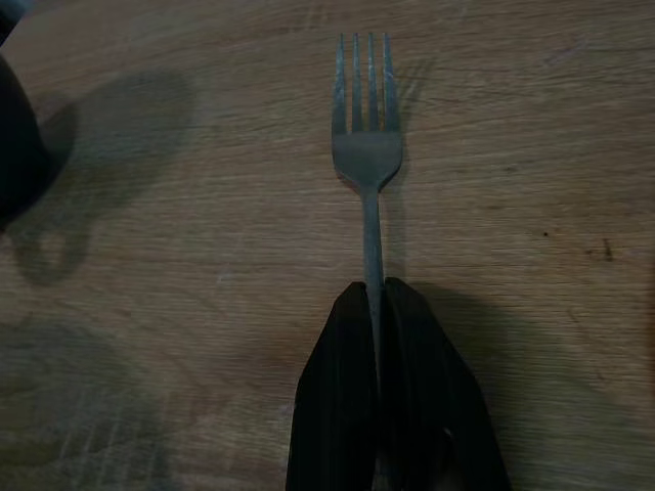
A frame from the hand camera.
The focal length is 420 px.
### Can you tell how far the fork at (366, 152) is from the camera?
11.2 cm from the camera.

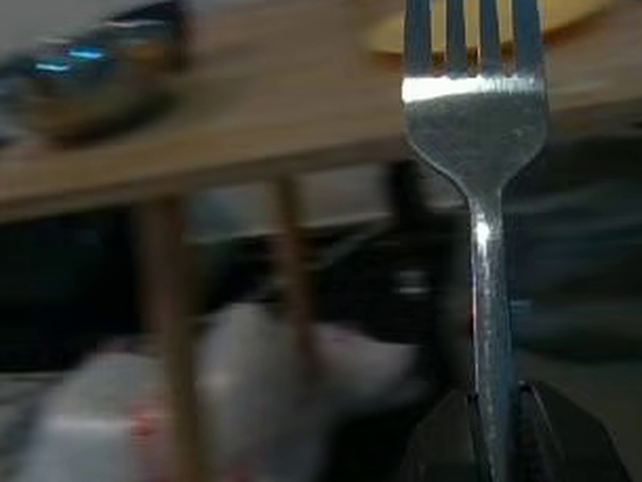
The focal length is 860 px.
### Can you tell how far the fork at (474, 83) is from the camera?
12.8 cm from the camera.

